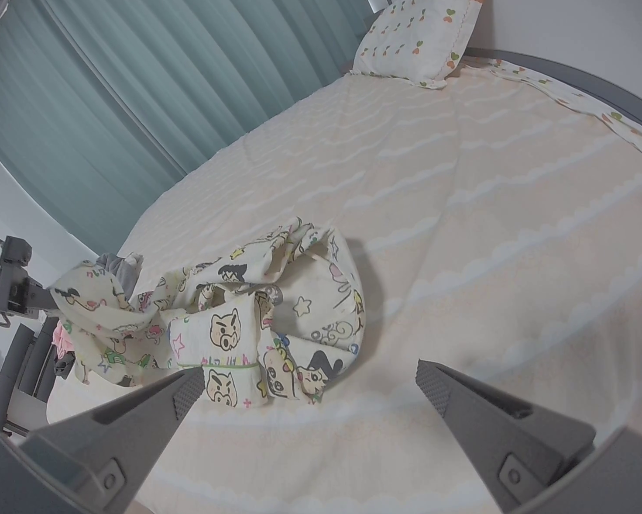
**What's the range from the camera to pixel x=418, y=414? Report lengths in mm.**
132 millimeters

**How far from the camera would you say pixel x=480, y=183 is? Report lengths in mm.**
218 millimeters

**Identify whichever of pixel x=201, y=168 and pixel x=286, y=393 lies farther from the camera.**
pixel x=201, y=168

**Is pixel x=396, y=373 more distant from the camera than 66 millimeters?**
yes

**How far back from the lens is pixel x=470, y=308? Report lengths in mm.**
159 millimeters

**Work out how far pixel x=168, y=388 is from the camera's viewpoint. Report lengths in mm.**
61 millimeters

